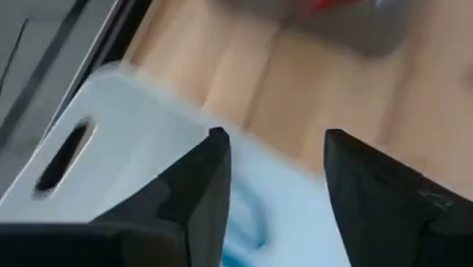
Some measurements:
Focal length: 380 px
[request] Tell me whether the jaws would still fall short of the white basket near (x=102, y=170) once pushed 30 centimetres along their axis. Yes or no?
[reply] No
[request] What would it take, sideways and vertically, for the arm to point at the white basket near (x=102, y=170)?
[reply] Left: 11.4 centimetres, then down: 10.1 centimetres
